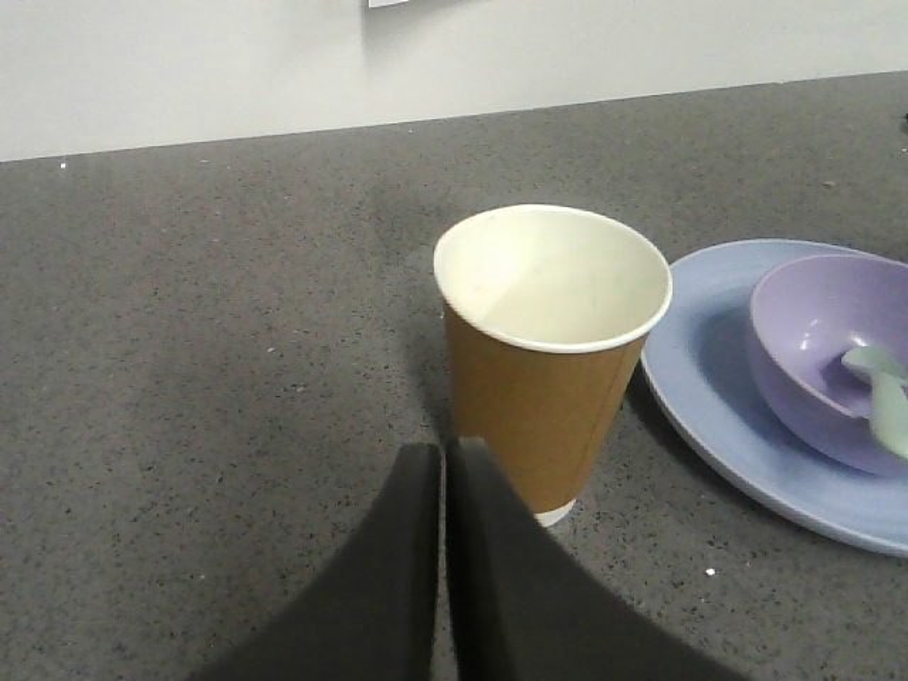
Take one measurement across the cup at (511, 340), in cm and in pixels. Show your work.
Physical size ≈ 7.6 cm
Opposite edges: (442, 308), (623, 393)
Apparent size = √((623 - 442)² + (393 - 308)²) = 200 px
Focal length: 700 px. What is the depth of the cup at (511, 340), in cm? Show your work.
Distance = focal length × physical size / apparent size = 700 × 7.6 / 200 = 26.6 cm
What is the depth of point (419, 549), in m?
0.083
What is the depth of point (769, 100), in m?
0.653
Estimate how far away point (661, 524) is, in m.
0.325
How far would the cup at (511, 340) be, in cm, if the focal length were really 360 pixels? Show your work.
Distance = focal length × physical size / apparent size = 360 × 7.6 / 200 = 13.7 cm
